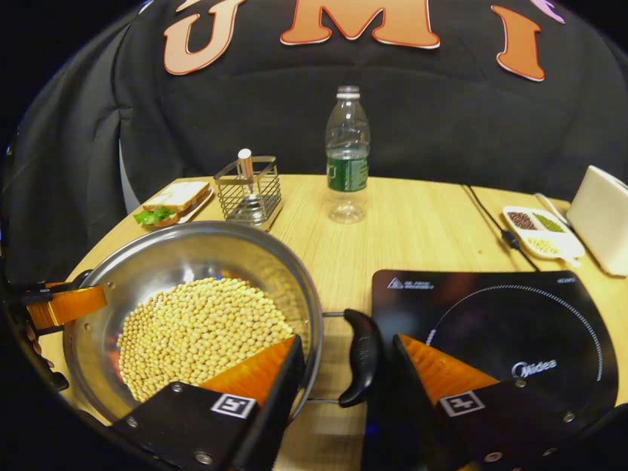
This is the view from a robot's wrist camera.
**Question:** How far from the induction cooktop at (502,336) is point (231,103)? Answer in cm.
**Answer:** 68.6 cm.

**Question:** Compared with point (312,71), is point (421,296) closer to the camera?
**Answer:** Yes.

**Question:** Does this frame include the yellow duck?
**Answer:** No.

